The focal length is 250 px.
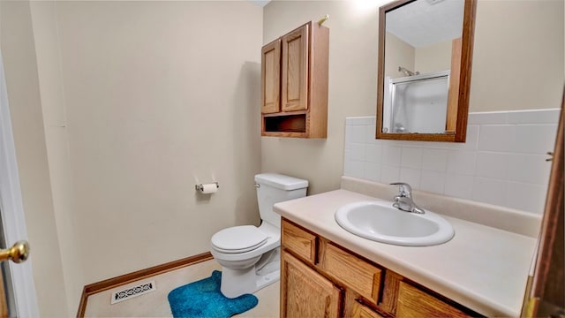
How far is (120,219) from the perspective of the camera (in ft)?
5.82

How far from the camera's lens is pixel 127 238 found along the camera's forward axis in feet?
5.95

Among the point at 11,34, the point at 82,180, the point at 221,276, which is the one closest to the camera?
the point at 11,34

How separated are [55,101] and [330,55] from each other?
5.17 ft

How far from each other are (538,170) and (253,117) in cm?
188

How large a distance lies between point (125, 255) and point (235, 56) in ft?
5.87

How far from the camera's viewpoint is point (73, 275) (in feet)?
4.76

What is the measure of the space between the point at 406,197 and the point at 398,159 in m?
0.23

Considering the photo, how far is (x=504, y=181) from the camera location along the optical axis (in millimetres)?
918

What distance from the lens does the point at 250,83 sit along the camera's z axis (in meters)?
2.22

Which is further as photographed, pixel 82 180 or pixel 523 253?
pixel 82 180

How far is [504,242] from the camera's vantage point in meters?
0.83

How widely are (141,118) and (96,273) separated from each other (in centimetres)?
113

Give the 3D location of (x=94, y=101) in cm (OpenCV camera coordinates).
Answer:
(-124, -38, 161)

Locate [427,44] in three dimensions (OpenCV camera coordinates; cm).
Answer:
(64, -50, 108)

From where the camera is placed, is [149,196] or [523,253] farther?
[149,196]

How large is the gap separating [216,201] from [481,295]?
74.7 inches

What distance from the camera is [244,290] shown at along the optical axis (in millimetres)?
1715

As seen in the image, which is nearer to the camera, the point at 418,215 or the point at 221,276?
the point at 418,215

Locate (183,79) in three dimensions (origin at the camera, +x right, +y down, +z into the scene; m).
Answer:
(-0.77, -0.61, 1.89)

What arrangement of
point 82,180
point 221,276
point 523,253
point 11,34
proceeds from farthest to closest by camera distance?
point 221,276 → point 82,180 → point 11,34 → point 523,253

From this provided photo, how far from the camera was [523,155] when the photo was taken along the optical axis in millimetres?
874

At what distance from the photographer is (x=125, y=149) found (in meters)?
1.74
